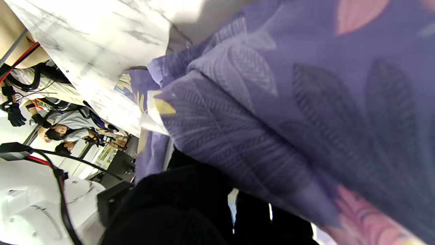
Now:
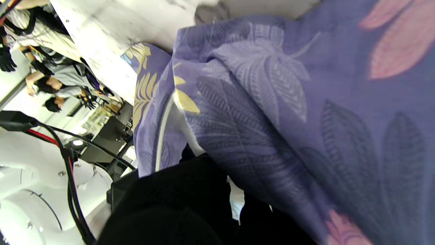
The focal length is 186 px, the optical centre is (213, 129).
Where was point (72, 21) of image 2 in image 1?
[71, 71]
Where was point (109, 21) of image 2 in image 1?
[102, 65]
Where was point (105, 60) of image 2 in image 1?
[104, 99]
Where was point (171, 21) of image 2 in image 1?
[151, 56]
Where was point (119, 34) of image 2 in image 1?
[112, 74]
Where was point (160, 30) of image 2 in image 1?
[144, 64]
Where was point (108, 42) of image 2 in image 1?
[104, 83]
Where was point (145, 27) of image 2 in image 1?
[132, 64]
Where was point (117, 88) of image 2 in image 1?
[119, 123]
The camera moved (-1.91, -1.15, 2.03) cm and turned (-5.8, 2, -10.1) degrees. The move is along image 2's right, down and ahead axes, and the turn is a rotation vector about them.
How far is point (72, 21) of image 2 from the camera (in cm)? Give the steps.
Match in image 1: (71, 71)
Lens distortion: small
With the camera's turn undone = (71, 71) rotated by (5.8, -2, 10.1) degrees = (69, 21)
Parallax in x = 69 - 72 = -3 px, too small to triangulate
Estimated depth ≈ 32.0 cm
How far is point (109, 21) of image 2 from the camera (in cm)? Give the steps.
Match in image 1: (102, 65)
Lens distortion: small
With the camera's turn undone = (102, 65) rotated by (5.8, -2, 10.1) degrees = (103, 21)
Parallax in x = 103 - 109 = -6 px, too small to triangulate
Estimated depth ≈ 23.7 cm
